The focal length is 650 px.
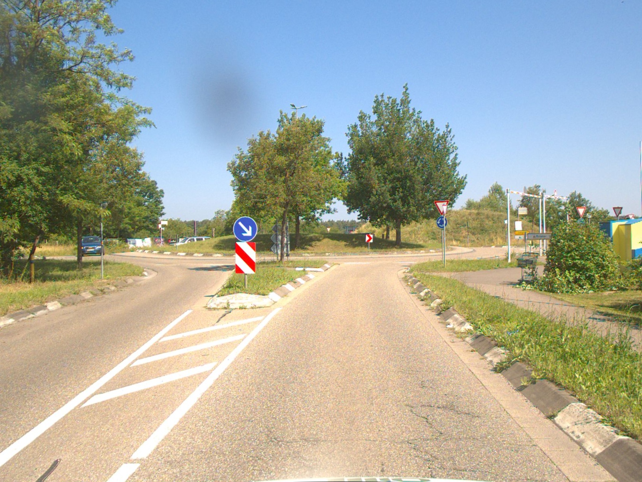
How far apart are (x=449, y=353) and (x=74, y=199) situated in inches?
637

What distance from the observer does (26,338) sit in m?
10.8

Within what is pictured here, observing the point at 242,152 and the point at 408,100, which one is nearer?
the point at 242,152

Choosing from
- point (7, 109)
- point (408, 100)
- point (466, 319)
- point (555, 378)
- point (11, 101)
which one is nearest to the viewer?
point (555, 378)

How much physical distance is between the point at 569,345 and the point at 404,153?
43.5m

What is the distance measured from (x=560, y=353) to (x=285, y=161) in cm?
2208

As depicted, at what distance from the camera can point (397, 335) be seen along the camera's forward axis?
10.1 m

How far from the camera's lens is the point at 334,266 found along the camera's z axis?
33.6 metres

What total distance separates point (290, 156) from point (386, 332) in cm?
1983

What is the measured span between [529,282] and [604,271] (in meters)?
2.54

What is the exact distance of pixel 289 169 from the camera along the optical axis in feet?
99.4

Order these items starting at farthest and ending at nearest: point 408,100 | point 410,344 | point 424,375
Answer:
1. point 408,100
2. point 410,344
3. point 424,375

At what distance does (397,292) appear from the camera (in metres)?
18.3

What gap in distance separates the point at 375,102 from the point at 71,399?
46860 mm

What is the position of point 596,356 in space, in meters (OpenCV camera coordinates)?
(2.90, 1.16, 6.74)

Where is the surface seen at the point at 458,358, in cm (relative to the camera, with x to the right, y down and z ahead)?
(179, 146, 840)

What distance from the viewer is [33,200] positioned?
21.0 metres

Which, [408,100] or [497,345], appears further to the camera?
[408,100]

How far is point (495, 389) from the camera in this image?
6661 millimetres

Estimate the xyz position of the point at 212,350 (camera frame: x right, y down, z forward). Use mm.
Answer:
(-1470, 1416, 8856)

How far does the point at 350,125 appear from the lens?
50.0 meters

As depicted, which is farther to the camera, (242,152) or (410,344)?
(242,152)

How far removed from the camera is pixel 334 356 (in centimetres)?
842
